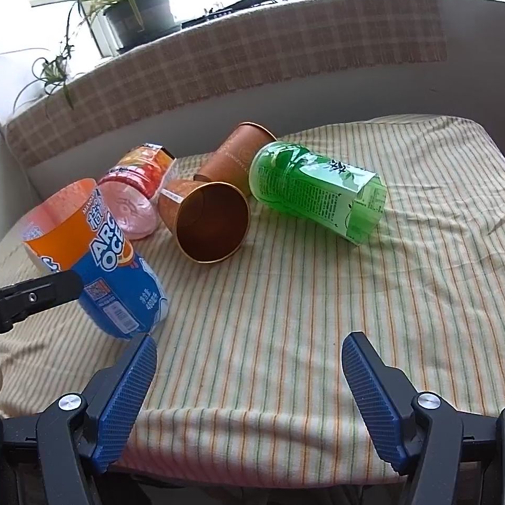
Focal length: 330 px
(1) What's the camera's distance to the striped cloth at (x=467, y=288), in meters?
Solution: Looks like 0.198m.
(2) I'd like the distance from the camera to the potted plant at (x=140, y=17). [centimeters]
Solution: Around 50.3cm.
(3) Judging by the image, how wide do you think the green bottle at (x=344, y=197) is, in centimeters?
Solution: roughly 5.5cm
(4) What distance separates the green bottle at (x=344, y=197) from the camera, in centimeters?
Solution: Somewhere near 23.2cm.
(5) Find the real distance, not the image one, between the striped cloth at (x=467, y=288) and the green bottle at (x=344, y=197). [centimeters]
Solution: Estimated: 11.6cm.
